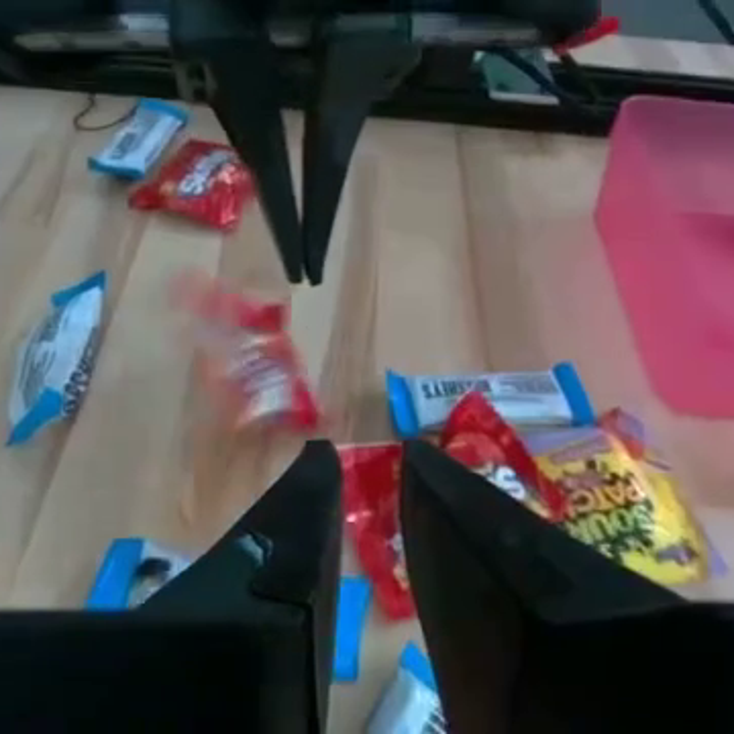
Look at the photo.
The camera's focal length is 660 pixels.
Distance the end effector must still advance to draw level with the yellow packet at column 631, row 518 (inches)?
4.7 inches.

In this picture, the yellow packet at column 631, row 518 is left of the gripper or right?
Right.

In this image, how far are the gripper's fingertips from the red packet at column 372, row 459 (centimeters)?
16.4 centimeters.

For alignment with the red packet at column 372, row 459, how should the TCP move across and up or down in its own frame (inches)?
Right 0.4 inches / down 3.0 inches.

